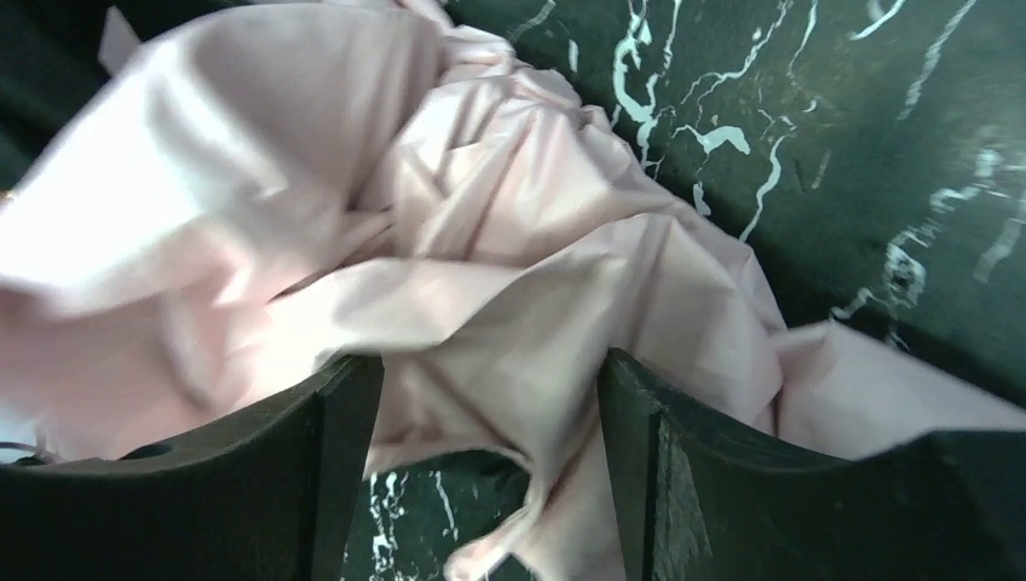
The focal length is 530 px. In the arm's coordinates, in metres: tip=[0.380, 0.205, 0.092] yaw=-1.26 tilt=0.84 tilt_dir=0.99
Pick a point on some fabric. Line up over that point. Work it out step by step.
Fabric: at (329, 187)
Where the gripper would land: (486, 357)
Offset right in the image ≈ -0.032 m
Offset up in the image ≈ 0.047 m
Image right, in the arm's axes = (cos(yaw), sin(yaw)) = (cos(-1.26), sin(-1.26)) = (0.306, -0.952)
Image up, in the arm's axes = (-sin(yaw), cos(yaw)) = (0.952, 0.306)
Move = offset right × image right + offset up × image up = -0.032 × (0.306, -0.952) + 0.047 × (0.952, 0.306) = (0.035, 0.045) m
Goal = tip + move = (0.380, 0.205) + (0.035, 0.045) = (0.415, 0.250) m
Length of the move = √(0.035² + 0.045²) = 0.057 m
Lined up before the move (within 0.02 m)? 0.057 ≥ 0.02, so no
